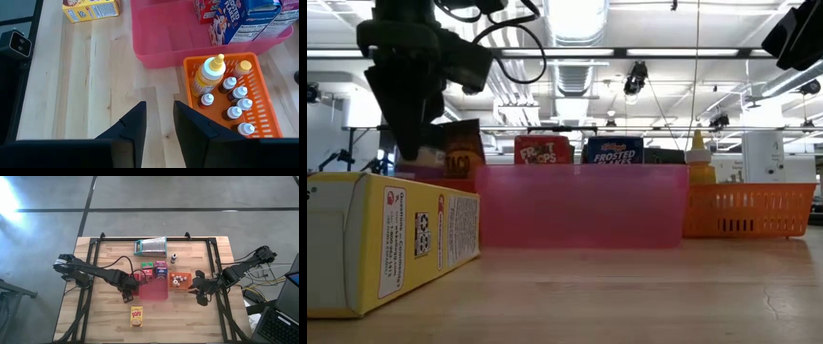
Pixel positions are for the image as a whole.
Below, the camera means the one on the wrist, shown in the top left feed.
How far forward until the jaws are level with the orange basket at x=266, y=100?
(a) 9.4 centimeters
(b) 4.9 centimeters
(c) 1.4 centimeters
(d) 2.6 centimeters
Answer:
a
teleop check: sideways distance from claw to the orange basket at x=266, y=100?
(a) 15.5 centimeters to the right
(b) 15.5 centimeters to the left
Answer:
a
